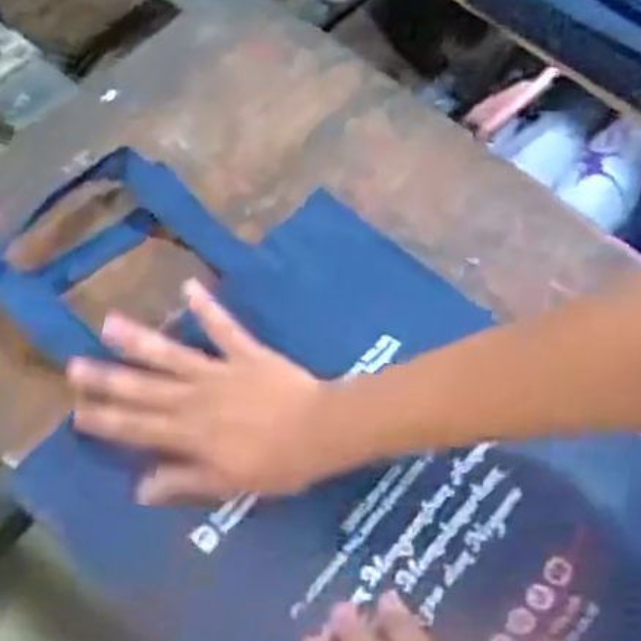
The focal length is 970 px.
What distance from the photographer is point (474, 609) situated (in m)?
0.59

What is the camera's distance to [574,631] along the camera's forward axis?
0.57 meters

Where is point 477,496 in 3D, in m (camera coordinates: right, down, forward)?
(0.102, 0.112, 0.613)

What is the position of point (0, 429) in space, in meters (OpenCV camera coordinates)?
(-0.209, 0.071, 0.673)

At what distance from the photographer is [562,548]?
59.6 cm

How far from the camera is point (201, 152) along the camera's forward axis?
0.75 m

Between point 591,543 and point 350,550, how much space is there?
0.15 meters

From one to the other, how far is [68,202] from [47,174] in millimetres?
50

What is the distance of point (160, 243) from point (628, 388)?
35.9cm

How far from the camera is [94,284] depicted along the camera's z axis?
694 millimetres

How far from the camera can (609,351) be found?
0.50 m

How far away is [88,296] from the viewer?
2.274ft

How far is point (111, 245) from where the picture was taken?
0.70 metres

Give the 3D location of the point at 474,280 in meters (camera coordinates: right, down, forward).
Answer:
(0.112, -0.029, 0.684)

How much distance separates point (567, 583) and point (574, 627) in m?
0.03

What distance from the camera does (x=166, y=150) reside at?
751 millimetres

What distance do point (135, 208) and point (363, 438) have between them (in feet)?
0.87

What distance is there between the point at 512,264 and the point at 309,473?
0.23 metres
